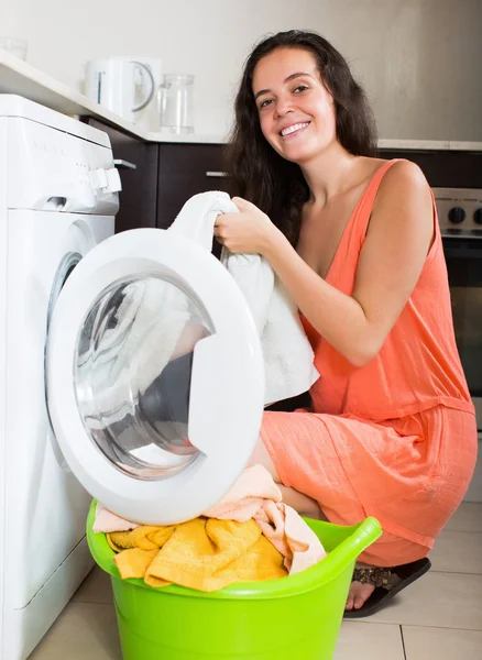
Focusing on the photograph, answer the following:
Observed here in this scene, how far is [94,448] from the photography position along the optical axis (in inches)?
53.0

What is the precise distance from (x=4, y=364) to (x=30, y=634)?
1.52 feet

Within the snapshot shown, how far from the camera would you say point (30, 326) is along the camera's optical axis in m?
1.36

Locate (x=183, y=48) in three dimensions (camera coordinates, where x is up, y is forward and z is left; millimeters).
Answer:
(908, 2771, 187)

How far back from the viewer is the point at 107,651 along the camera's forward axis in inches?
58.2

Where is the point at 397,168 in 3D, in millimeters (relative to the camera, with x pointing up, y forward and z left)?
(306, 1631, -298)

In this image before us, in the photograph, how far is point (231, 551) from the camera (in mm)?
1230

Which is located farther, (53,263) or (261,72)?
(261,72)

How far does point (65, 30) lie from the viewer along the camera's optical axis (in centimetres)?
277

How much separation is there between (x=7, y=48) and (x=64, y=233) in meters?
1.15

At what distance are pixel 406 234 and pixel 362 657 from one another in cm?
75

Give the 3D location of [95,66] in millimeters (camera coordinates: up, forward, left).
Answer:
(782, 2547, 433)

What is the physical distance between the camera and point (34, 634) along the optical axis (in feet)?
4.75

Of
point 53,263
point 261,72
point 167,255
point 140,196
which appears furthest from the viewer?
point 140,196

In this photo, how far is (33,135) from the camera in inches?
52.4

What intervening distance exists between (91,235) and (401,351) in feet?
2.11

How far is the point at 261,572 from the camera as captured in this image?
4.22 ft

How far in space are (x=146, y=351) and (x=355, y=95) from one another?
754 millimetres

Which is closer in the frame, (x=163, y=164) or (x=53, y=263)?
(x=53, y=263)

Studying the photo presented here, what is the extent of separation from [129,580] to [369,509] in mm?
535

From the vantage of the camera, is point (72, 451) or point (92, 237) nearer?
point (72, 451)

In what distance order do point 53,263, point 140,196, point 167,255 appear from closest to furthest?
point 167,255, point 53,263, point 140,196

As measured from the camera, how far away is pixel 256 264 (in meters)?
1.54
